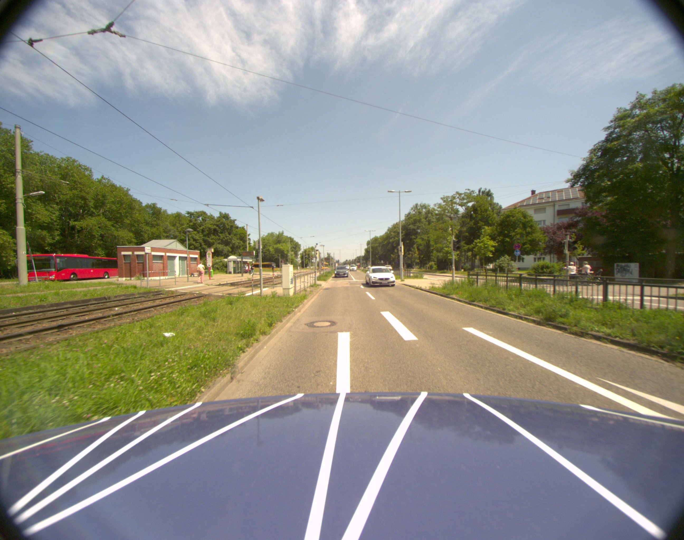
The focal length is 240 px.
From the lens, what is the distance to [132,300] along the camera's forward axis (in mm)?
11228

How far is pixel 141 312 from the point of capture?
323 inches

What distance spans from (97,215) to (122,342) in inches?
2529

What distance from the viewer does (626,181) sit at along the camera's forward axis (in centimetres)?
1562

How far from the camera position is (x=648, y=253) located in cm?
1748

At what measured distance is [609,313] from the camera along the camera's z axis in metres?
5.48

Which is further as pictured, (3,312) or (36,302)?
(36,302)

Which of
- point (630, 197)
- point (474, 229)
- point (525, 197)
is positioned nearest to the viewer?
point (630, 197)

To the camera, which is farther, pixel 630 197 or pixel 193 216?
pixel 193 216

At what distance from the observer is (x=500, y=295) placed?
28.2ft

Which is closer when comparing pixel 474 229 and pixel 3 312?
pixel 3 312

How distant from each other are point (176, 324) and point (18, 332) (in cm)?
468

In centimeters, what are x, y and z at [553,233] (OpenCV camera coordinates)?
(3302, -610, 3767)

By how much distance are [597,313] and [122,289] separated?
20.2 metres

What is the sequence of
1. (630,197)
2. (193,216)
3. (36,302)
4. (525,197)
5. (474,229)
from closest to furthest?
(36,302), (630,197), (474,229), (525,197), (193,216)

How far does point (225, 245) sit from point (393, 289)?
194ft

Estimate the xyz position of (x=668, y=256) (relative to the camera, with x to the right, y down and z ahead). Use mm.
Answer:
(23075, -1139, 17064)

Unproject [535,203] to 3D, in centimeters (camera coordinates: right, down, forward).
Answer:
(4164, -1509, 5207)

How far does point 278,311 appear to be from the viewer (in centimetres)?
752

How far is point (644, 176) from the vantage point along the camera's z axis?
18.8 metres

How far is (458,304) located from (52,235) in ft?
210

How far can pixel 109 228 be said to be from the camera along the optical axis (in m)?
46.9

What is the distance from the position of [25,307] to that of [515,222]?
46886mm
